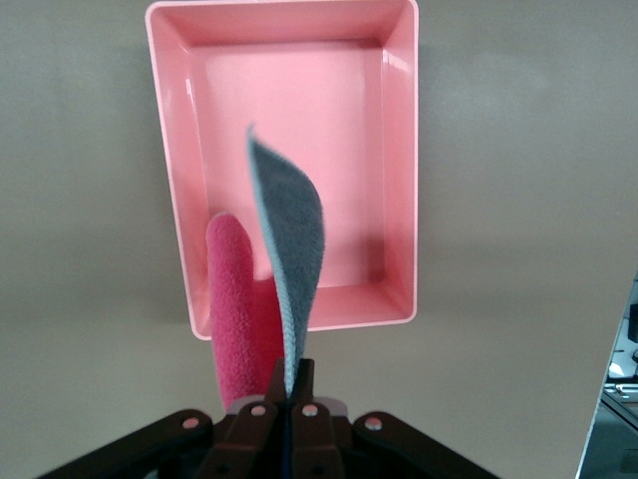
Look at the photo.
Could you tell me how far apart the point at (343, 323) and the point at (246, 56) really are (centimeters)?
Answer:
The actual distance between the point at (343, 323) and the point at (246, 56) is close to 31.6 centimeters.
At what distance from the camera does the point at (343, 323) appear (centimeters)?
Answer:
The point at (343, 323) sits 41.7 centimeters from the camera.
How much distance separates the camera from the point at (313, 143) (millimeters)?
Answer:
The point at (313, 143) lies at roughly 462 millimeters from the camera.
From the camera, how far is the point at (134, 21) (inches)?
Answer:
The point at (134, 21) is at a depth of 16.4 inches.
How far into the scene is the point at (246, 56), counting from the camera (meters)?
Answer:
Seen from the camera, the point at (246, 56) lies at a depth of 0.432 meters.
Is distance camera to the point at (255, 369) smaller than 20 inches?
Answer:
yep
